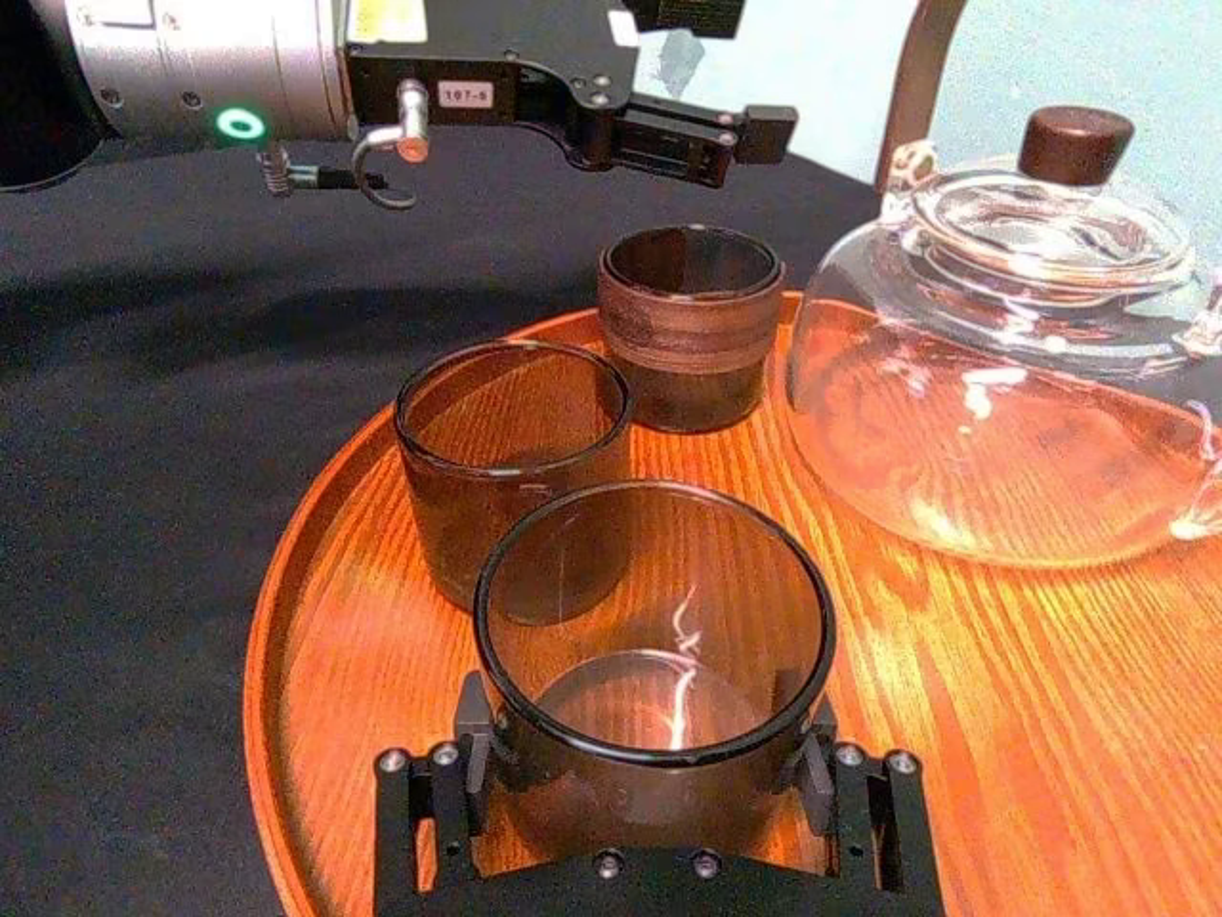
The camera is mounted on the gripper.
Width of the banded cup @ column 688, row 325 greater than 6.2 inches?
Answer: No.
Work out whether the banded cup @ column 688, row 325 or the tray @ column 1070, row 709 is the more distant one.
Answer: The banded cup.
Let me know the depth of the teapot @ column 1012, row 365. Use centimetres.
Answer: 21 centimetres.
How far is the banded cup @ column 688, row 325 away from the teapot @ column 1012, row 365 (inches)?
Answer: 4 inches.
